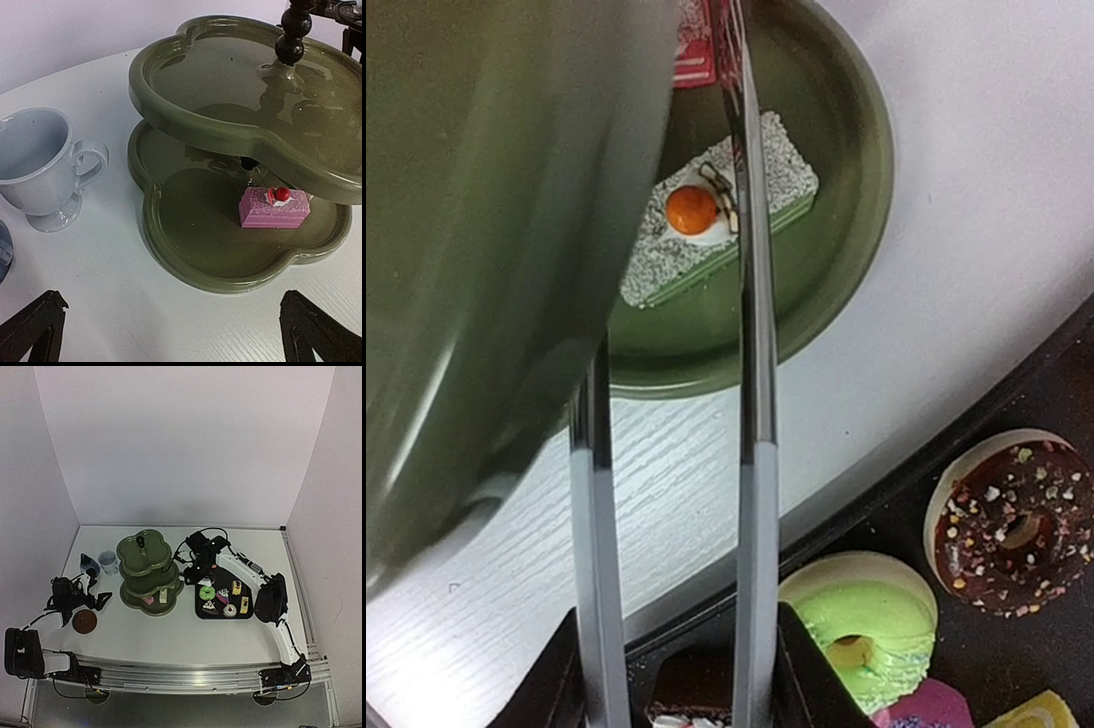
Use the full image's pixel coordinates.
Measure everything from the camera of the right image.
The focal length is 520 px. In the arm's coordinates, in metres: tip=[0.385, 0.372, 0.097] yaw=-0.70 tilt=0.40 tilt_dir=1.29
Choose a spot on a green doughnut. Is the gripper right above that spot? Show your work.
Green doughnut: pixel (870, 591)
Going straight down, the gripper lands at: (726, 480)
Error right in the image ≈ 0.052 m
Error up in the image ≈ -0.029 m
Image right, in the arm's axes = (cos(yaw), sin(yaw)) = (cos(-0.70), sin(-0.70)) = (0.765, -0.644)
Image up, in the arm's axes = (-sin(yaw), cos(yaw)) = (0.644, 0.765)
Move = error right * image right + error up * image up = 0.052 * (0.765, -0.644) + (-0.029) * (0.644, 0.765) = (0.021, -0.056) m
New position = tip + move = (0.385, 0.372) + (0.021, -0.056) = (0.406, 0.316) m
Length of the move = sqrt(0.021^2 + (-0.056)^2) = 0.060 m
Lined up (within 0.02 m)? 0.060 >= 0.02, so no
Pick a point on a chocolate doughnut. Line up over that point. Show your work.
Chocolate doughnut: pixel (977, 531)
Going straight down, the gripper lands at: (726, 480)
Error right in the image ≈ 0.085 m
Error up in the image ≈ -0.007 m
Image right, in the arm's axes = (cos(yaw), sin(yaw)) = (cos(-0.70), sin(-0.70)) = (0.765, -0.644)
Image up, in the arm's axes = (-sin(yaw), cos(yaw)) = (0.644, 0.765)
Move = error right * image right + error up * image up = 0.085 * (0.765, -0.644) + (-0.007) * (0.644, 0.765) = (0.061, -0.060) m
New position = tip + move = (0.385, 0.372) + (0.061, -0.060) = (0.446, 0.312) m
Length of the move = sqrt(0.061^2 + (-0.060)^2) = 0.086 m
Already lined up (within 0.02 m)? 0.086 >= 0.02, so no
